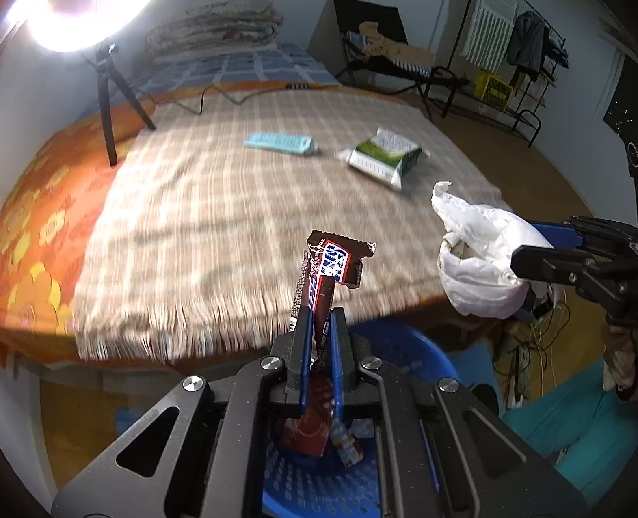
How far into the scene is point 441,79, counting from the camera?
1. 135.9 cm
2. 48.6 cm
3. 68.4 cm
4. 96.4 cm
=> 4.
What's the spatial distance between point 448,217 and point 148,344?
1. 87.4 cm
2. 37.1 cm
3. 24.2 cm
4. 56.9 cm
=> 3.
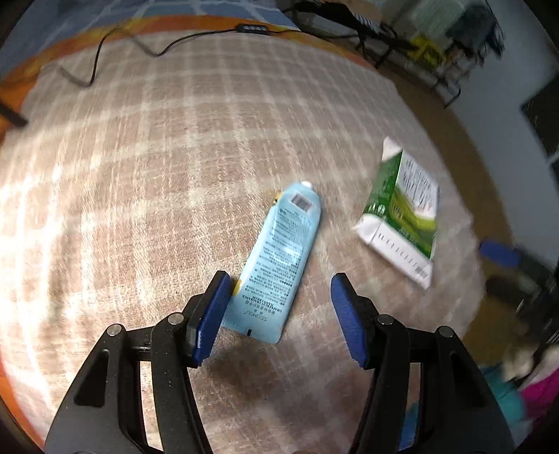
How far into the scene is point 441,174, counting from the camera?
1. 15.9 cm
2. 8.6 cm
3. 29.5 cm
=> 3.
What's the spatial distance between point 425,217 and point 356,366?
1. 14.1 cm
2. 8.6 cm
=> 1.
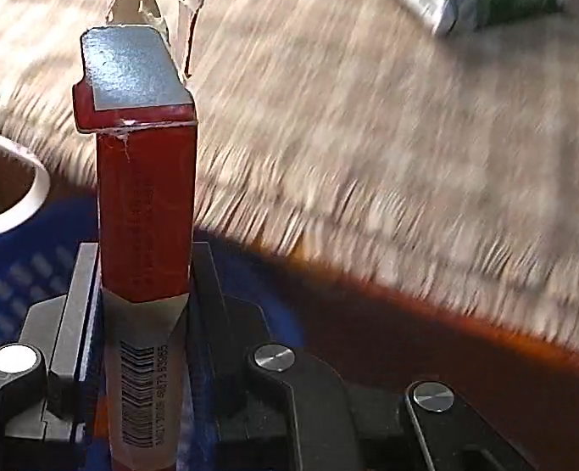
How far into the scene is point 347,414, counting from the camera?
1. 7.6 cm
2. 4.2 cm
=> 1.
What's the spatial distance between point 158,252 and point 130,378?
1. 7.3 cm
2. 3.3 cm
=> 2.
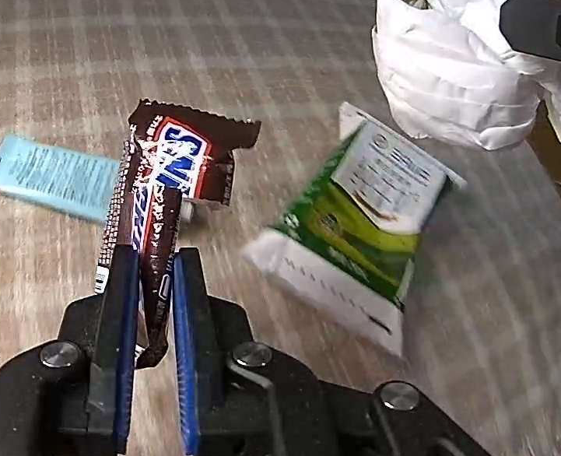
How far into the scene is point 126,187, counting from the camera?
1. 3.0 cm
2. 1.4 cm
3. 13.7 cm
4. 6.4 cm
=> 3.
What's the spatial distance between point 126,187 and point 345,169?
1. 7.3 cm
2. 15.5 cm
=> 2.
